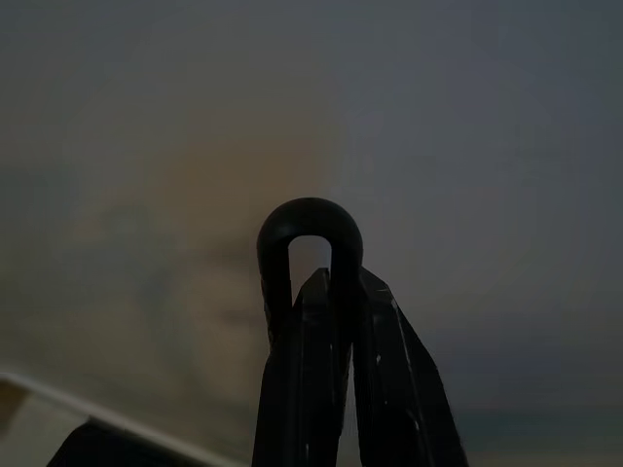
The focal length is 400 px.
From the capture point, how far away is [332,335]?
77 mm

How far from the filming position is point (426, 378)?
7.0 centimetres

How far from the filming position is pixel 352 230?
85 millimetres

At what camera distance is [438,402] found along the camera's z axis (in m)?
0.07

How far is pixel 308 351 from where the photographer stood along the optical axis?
0.07 m

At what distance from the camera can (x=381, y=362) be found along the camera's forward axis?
71 millimetres

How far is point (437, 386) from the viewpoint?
2.73 inches
